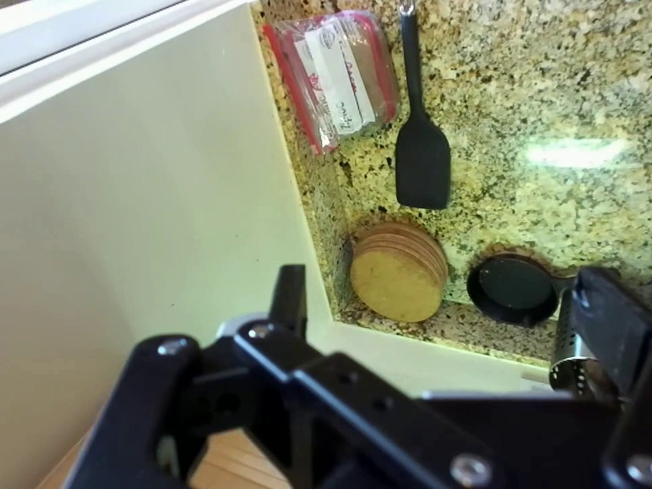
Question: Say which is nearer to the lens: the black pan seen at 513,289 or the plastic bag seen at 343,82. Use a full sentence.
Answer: In this photo, of the black pan seen at 513,289 and the plastic bag seen at 343,82, the one closer to the camera is the plastic bag.

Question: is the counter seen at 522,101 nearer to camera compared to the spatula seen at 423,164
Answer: Yes.

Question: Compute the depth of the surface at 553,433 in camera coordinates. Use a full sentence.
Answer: The picture puts the surface at 553,433 at a depth of 8.6 cm.

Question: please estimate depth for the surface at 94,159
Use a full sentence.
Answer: The depth of the surface at 94,159 is 53.7 cm.

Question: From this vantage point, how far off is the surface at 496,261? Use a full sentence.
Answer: The scene depth at the surface at 496,261 is 88.1 cm.

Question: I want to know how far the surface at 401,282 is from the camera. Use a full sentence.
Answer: The range from the camera to the surface at 401,282 is 93.2 cm.

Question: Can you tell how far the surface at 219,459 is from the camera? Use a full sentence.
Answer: The range from the camera to the surface at 219,459 is 47.3 cm.

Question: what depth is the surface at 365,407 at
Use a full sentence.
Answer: The picture puts the surface at 365,407 at a depth of 8.5 cm.

